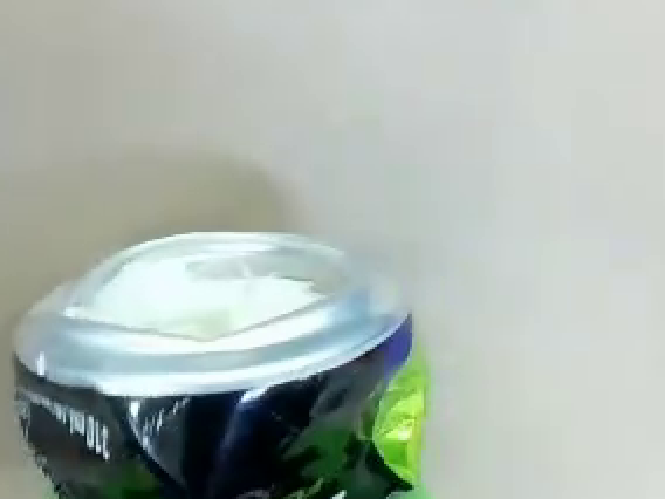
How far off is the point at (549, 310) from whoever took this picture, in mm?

roughly 178 millimetres

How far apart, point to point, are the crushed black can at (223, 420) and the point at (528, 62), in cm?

roughly 9.8 centimetres

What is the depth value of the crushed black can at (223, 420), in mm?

roughly 104 millimetres

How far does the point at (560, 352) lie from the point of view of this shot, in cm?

roughly 18.3 centimetres

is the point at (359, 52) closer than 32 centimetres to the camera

yes

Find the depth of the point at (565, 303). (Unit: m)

roughly 0.180 metres

